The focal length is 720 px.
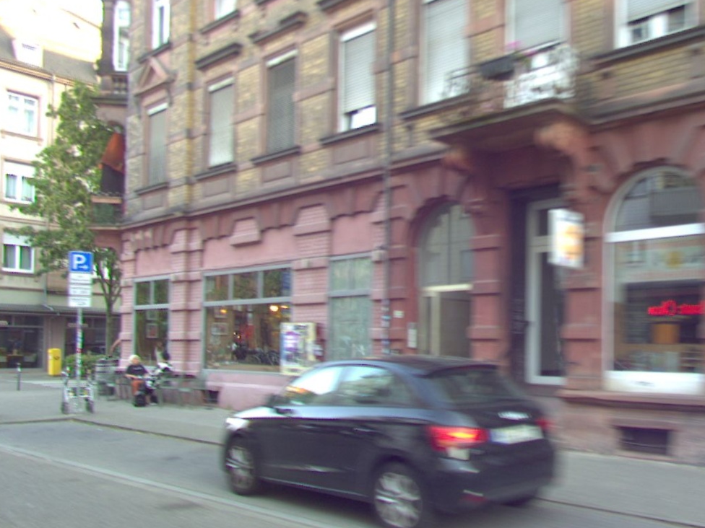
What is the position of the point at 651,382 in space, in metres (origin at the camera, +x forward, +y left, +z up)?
(8.94, -3.93, -1.50)

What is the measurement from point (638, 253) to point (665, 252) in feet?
1.33

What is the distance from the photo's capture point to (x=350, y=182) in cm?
1372

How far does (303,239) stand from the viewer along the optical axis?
1483 cm

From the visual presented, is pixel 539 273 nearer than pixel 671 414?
No

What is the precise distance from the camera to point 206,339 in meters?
17.7

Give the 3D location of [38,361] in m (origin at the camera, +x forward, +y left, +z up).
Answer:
(40.96, 16.29, -5.11)

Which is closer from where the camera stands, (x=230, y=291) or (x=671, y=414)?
(x=671, y=414)

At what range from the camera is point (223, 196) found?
17.2 metres

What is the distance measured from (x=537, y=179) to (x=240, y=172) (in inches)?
322

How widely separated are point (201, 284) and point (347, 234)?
17.0 feet

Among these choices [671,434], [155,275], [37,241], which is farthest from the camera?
[37,241]

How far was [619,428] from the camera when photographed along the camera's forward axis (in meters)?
8.95

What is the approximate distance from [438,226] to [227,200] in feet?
19.3

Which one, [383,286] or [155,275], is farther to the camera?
[155,275]

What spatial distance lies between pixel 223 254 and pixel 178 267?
1653 millimetres

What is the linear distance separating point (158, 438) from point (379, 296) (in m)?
4.34

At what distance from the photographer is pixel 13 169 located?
135 feet

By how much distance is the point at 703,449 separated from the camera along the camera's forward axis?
798 centimetres

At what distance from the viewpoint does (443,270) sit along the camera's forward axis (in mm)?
13081

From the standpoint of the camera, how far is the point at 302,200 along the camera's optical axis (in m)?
14.9

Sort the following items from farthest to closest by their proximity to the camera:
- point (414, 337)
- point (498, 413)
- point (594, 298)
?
point (414, 337), point (594, 298), point (498, 413)

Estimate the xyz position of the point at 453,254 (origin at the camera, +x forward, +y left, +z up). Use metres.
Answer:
(13.26, -1.87, 0.18)
